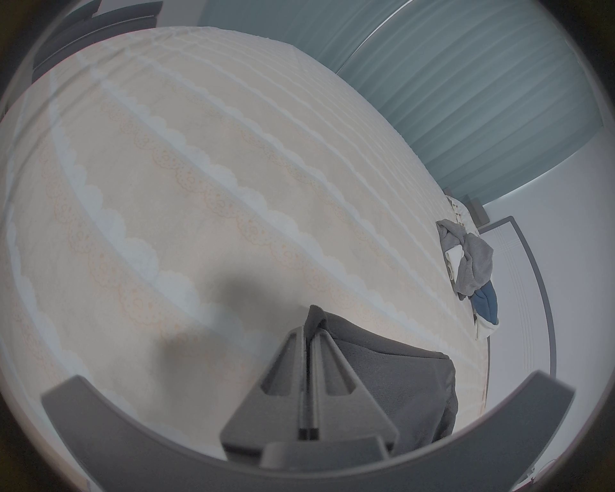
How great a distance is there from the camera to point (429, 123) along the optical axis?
858mm

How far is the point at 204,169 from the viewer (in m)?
0.10

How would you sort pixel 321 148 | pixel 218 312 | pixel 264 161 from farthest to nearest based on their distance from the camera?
pixel 321 148 → pixel 264 161 → pixel 218 312

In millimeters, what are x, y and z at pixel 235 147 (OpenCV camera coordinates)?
(-61, -85, 124)

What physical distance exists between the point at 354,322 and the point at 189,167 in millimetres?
176

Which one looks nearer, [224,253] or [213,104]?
[224,253]

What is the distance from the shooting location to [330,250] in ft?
0.46

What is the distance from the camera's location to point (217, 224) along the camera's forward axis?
97 millimetres

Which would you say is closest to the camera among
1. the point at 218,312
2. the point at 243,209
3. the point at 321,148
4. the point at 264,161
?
the point at 218,312

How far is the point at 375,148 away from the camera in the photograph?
0.34 meters

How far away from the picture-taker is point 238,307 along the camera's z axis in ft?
0.29

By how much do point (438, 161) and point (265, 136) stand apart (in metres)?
1.53

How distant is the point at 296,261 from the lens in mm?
119

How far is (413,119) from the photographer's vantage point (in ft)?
2.94

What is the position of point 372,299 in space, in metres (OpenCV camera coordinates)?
(0.063, 0.051, 0.148)

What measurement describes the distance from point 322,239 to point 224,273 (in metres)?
0.08

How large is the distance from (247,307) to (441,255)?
1.494 ft

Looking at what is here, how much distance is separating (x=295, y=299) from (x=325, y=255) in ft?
0.15

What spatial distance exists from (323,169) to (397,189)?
0.693 feet

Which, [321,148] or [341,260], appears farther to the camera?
[321,148]

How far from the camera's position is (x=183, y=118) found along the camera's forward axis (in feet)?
0.34

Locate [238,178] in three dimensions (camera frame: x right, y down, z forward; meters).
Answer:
(-0.052, -0.052, 0.116)

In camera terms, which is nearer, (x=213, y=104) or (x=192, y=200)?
(x=192, y=200)
